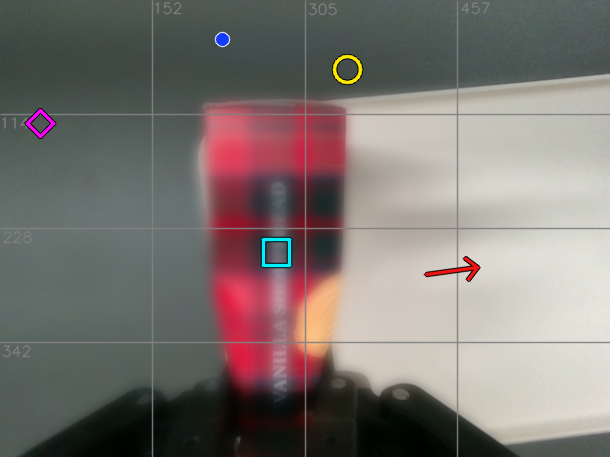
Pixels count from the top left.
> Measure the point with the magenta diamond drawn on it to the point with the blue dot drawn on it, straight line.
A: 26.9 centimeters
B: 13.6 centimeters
B: 13.6 centimeters
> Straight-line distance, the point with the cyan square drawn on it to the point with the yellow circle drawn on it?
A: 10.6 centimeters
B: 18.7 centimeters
B: 18.7 centimeters
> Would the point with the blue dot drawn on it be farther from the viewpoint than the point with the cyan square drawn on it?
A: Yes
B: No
A: Yes
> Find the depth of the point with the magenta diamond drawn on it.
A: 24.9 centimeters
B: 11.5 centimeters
A: 24.9 centimeters
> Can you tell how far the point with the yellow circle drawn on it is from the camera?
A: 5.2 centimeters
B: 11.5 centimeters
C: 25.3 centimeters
C: 25.3 centimeters
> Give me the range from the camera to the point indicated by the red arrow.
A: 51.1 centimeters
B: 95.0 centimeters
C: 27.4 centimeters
C: 27.4 centimeters
